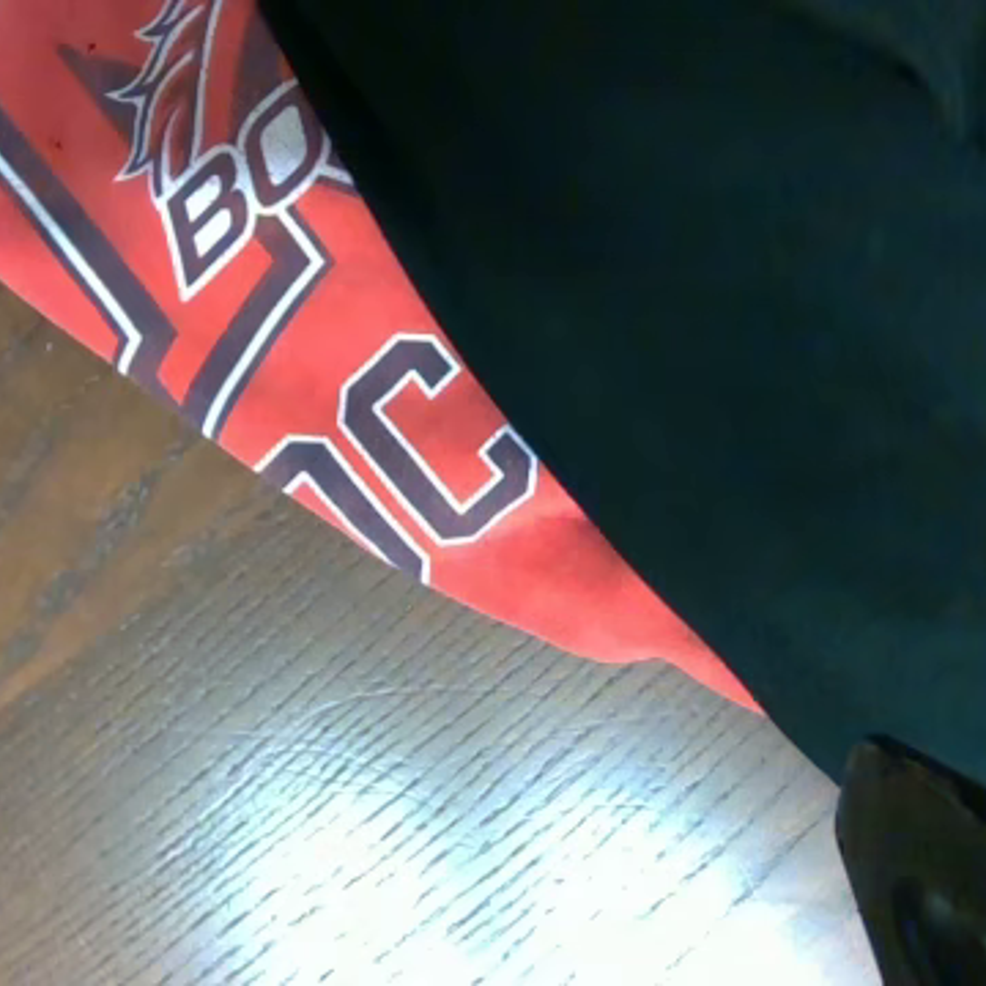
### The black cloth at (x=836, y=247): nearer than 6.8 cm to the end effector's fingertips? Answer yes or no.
no

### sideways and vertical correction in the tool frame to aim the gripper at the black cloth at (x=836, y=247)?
9.9 cm to the right, 3.8 cm up

